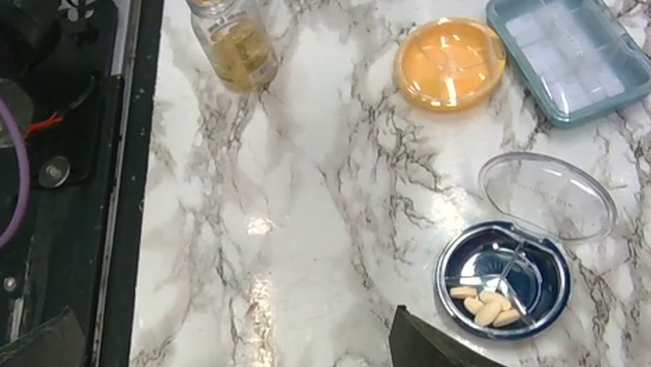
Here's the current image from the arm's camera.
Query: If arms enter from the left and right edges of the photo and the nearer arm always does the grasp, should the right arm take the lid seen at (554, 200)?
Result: yes
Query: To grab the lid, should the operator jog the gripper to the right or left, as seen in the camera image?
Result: right
